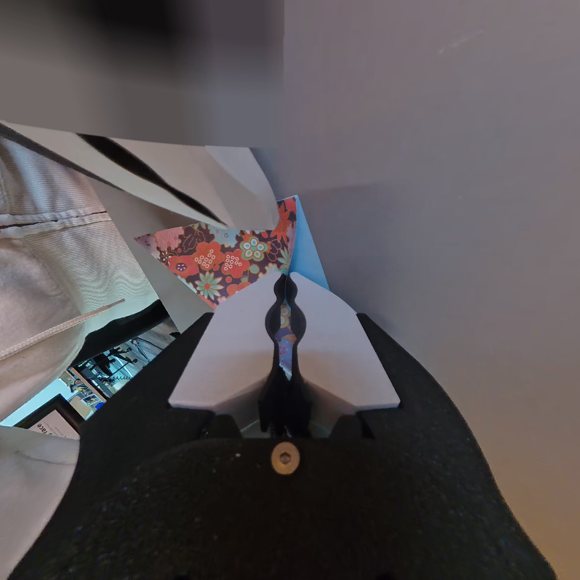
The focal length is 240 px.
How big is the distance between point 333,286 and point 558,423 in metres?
0.114

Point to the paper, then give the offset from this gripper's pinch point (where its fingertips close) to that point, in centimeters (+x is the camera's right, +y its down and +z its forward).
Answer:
(219, 257), offset (-4.4, -1.3, 1.5)

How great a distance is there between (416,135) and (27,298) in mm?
285

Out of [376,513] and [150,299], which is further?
[150,299]

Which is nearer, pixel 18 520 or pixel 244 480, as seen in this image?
pixel 244 480

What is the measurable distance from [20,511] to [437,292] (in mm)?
405

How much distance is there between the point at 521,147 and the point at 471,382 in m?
0.101

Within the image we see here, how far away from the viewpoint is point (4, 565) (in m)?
0.208

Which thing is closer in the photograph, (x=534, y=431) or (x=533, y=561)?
(x=533, y=561)

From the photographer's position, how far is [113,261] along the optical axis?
10.41 inches

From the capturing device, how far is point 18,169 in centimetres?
19.7

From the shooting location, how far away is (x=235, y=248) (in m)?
0.152

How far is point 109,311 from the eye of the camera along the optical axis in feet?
0.965

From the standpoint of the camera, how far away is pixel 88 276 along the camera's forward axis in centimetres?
24.8

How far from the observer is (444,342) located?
11.3 cm

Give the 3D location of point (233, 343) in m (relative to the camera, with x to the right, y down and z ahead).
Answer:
(-0.019, 0.018, 0.082)

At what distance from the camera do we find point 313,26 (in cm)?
7.7

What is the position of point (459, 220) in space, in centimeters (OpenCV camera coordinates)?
(5.9, -2.4, 8.5)
